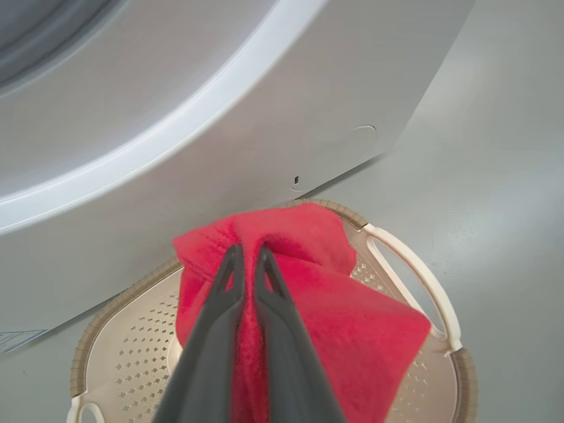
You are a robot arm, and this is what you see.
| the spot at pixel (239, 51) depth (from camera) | 16.9 cm |
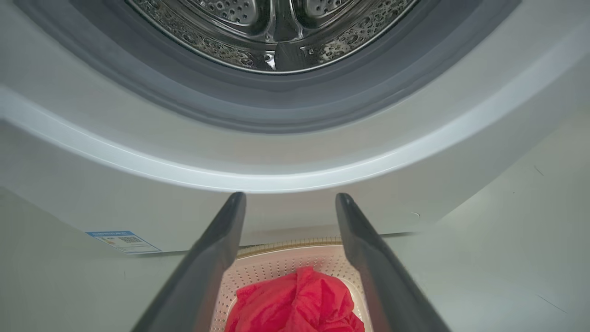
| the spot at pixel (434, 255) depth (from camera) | 48.8 cm |
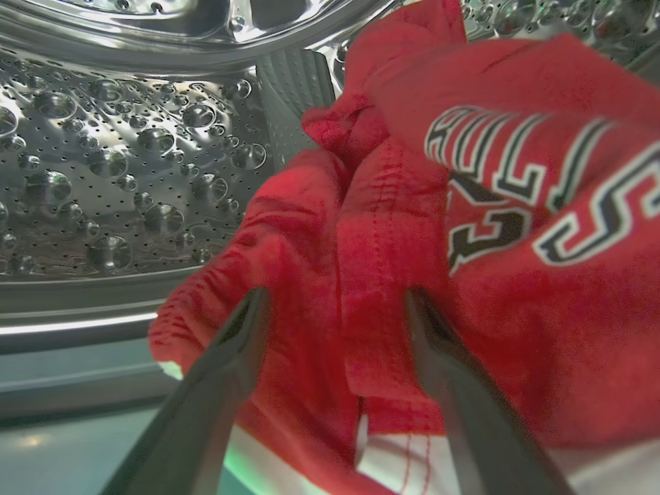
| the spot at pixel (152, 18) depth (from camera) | 27.1 cm |
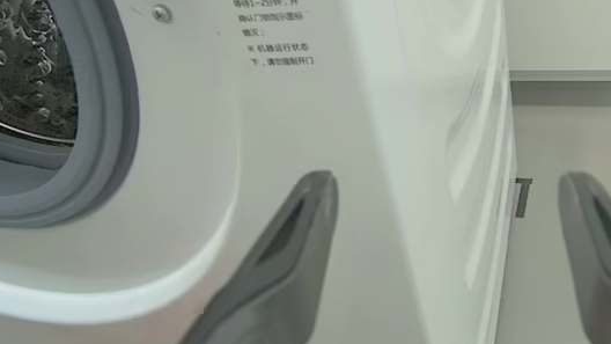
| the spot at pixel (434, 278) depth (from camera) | 34.8 cm |
